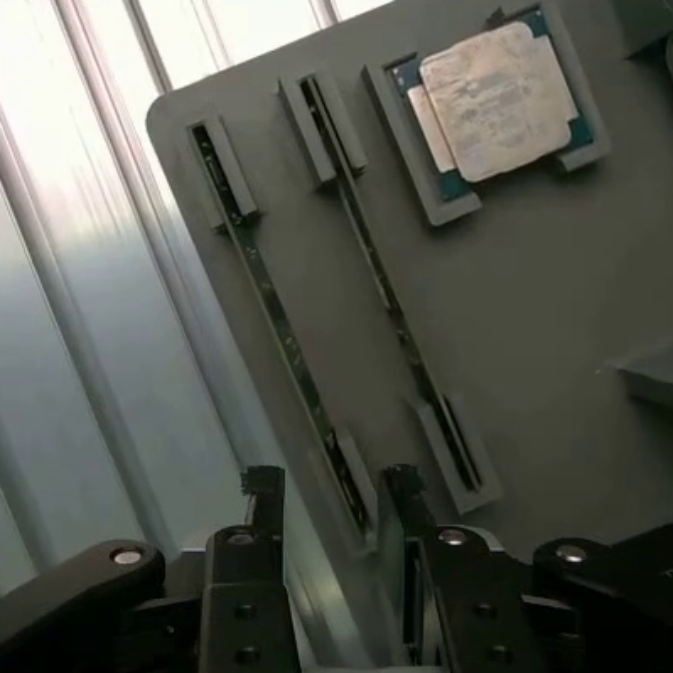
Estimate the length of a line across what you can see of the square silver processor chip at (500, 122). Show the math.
Real size: about 4.4 cm
Edge pixels: (468, 39), (518, 168)
Size in pixels = sqrt((518 - 468)^2 + (168 - 39)^2) = 138 px
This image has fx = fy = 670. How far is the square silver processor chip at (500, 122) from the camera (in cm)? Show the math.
Depth = focal length * real size / size in pixels = 670 * 4.4 / 138 = 21.4 cm
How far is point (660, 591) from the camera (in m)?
0.090
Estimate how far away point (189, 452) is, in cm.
23.1
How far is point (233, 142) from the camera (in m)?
0.222
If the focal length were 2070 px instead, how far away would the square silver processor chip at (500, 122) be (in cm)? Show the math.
Depth = focal length * real size / size in pixels = 2070 * 4.4 / 138 = 66.0 cm
